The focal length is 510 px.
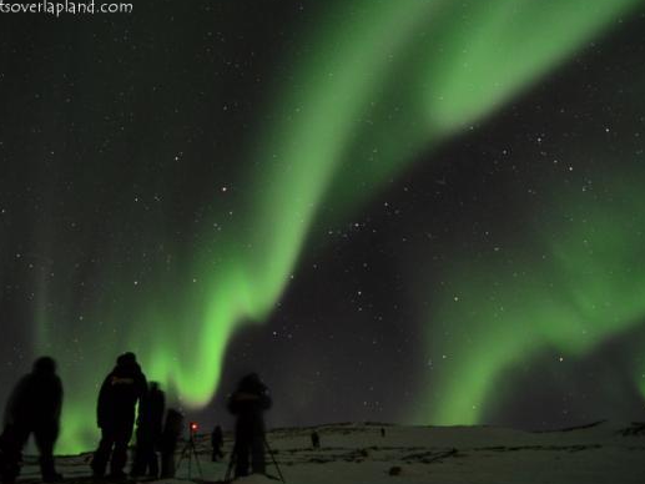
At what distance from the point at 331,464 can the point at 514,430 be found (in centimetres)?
3910

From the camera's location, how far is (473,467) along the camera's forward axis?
14254 mm

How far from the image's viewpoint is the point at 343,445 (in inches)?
1204

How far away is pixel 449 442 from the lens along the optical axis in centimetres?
3554

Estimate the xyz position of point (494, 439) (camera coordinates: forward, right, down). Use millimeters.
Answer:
(37055, 12338, 14300)

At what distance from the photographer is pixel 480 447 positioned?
1170 inches

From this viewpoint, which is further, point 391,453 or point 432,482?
point 391,453

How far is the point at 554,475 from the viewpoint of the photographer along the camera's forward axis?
454 inches

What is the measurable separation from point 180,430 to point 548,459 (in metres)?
12.1

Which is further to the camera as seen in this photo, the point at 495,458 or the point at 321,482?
the point at 495,458

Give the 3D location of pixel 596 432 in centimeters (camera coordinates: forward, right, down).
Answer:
(4304, 2270, 1587)

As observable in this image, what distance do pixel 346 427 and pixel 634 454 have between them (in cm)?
4702

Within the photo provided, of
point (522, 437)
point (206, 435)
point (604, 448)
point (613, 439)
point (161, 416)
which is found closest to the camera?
point (161, 416)

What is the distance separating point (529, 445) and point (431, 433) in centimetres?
1812

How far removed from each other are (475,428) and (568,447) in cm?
2836

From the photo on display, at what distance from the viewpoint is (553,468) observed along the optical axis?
13.3 meters

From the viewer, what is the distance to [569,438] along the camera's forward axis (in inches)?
1423

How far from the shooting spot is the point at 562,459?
16.2 meters

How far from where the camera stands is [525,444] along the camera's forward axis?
3009cm

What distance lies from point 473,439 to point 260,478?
34992 mm

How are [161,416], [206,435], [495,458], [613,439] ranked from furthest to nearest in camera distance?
[206,435]
[613,439]
[495,458]
[161,416]

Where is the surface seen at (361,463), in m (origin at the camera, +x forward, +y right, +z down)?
(16.21, 1.21, 7.07)

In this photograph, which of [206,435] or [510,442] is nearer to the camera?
[510,442]
